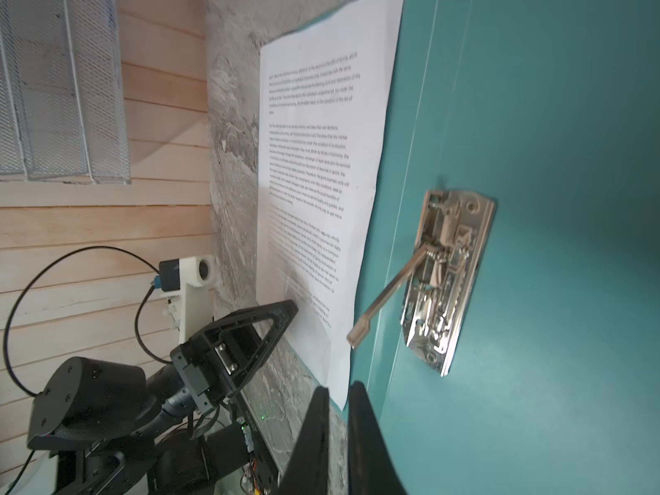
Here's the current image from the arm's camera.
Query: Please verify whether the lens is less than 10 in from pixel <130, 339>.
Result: No
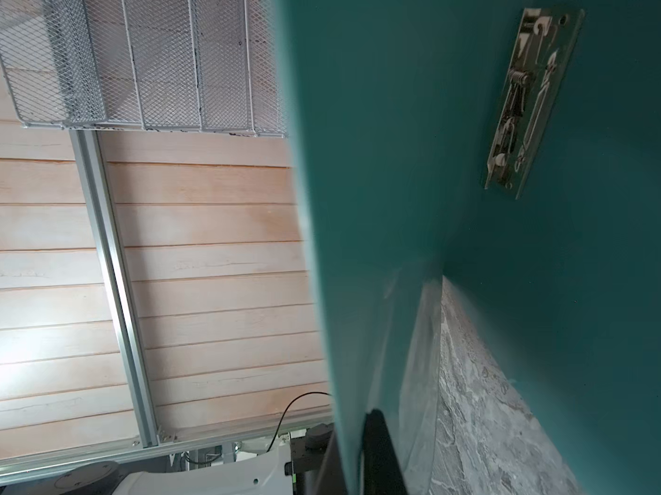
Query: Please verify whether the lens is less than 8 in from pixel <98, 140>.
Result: No
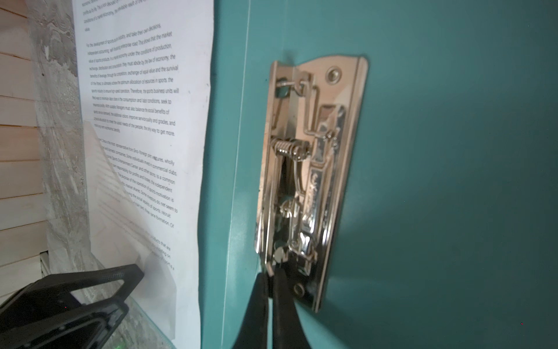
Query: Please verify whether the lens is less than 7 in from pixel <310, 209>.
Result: Yes
